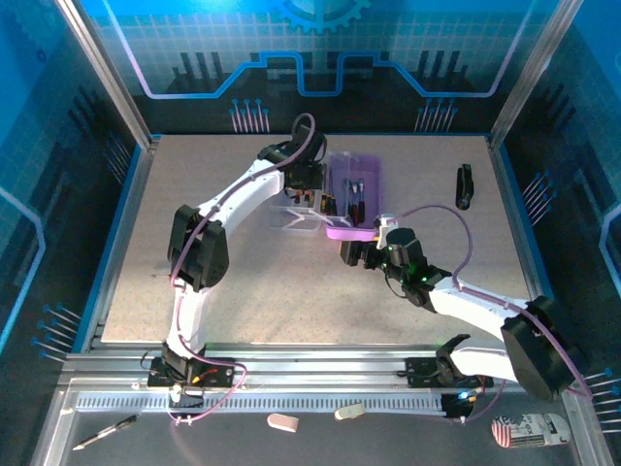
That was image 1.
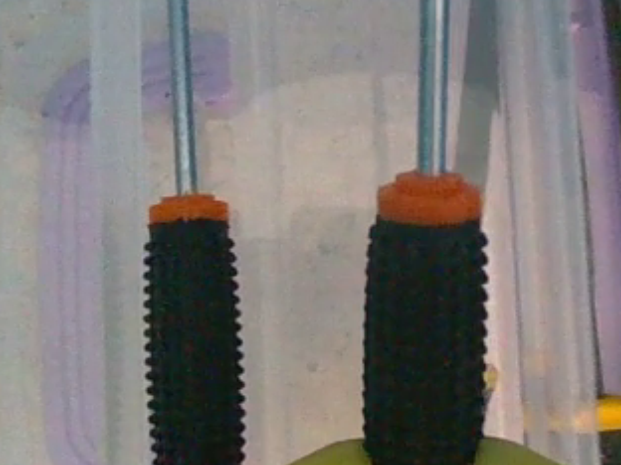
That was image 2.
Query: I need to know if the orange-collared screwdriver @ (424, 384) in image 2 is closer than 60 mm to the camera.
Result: no
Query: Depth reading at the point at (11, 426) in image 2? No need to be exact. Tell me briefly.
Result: The point at (11, 426) in image 2 sits about 228 mm away.
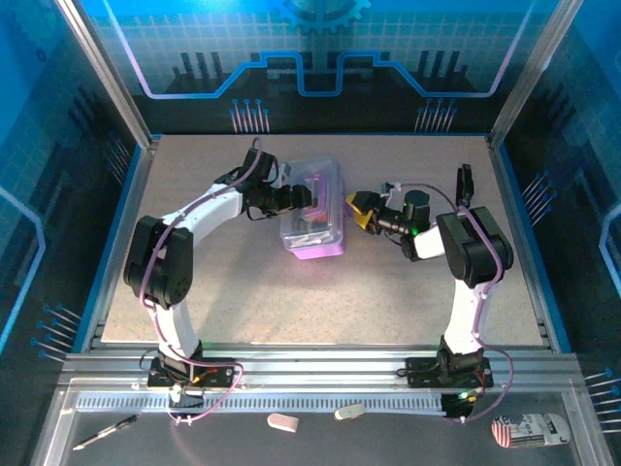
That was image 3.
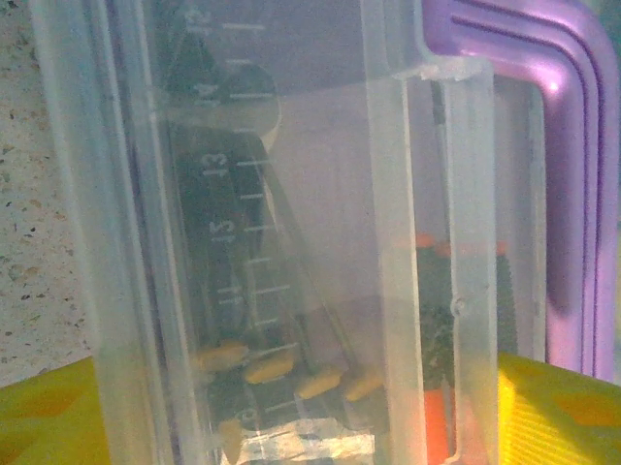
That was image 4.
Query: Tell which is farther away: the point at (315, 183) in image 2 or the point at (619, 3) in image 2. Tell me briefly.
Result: That would be the point at (315, 183) in image 2.
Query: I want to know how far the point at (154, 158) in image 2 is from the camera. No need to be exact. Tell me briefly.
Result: Looks like 229 mm.
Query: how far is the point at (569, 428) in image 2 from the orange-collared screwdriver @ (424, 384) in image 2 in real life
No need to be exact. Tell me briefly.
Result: It comes to 67 mm.
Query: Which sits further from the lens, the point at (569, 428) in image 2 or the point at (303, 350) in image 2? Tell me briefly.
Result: My answer is the point at (303, 350) in image 2.
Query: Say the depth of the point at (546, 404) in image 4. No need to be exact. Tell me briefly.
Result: It's 66 mm away.
